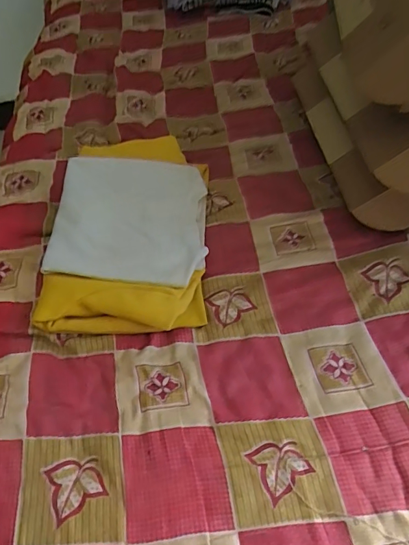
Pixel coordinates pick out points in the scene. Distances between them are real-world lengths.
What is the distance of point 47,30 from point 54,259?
755 mm

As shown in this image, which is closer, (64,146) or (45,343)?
(45,343)

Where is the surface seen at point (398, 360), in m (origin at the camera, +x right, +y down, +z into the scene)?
(0.221, 0.100, 0.495)

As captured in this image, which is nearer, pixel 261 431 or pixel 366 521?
pixel 366 521

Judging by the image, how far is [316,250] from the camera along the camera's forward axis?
23.80 inches

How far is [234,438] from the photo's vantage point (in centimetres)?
46.0

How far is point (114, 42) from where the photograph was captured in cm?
99.2

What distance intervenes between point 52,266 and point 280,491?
0.38 m

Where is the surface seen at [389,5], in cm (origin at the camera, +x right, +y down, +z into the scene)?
(19.2, -27.6, 45.1)

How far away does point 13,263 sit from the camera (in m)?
0.62

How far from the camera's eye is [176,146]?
70.2 cm

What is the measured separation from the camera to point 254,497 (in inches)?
16.72

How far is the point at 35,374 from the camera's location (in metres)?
0.51

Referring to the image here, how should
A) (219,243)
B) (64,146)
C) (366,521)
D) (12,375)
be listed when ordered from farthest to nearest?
(64,146) → (219,243) → (12,375) → (366,521)

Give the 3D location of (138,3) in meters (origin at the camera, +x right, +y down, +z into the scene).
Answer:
(-0.159, -0.649, 1.051)

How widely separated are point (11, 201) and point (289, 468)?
559mm

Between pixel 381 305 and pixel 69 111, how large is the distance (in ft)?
2.18

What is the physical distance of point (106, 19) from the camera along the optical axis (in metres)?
1.04

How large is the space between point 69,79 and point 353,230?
0.62 metres

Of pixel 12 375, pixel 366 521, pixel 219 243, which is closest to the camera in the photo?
pixel 366 521

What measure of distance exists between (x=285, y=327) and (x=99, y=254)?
0.845 ft

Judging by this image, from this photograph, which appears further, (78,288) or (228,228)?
(228,228)

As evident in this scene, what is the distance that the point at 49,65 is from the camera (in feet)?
2.93
